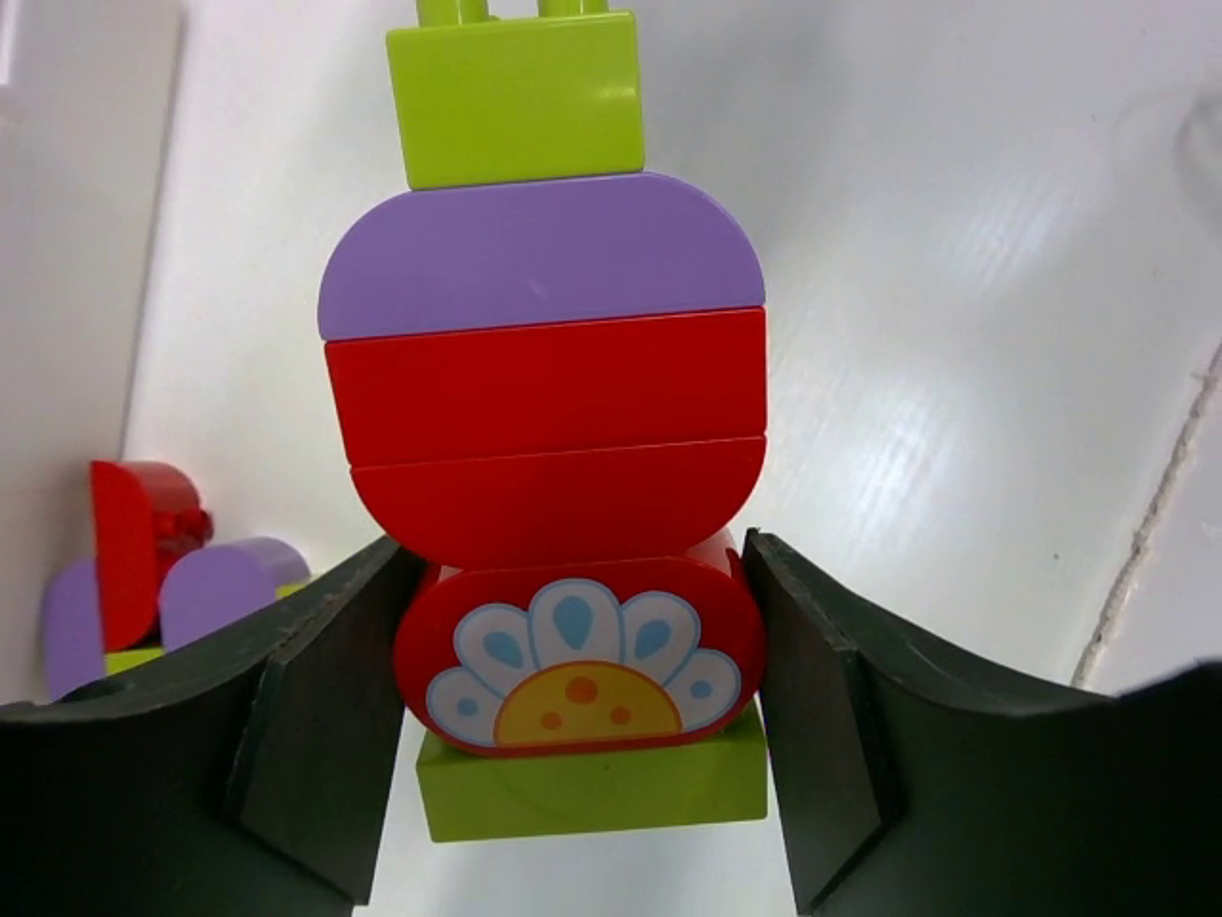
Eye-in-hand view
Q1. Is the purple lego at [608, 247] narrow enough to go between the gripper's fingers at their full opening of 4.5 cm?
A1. yep

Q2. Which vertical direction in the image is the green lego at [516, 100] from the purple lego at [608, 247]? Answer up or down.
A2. up

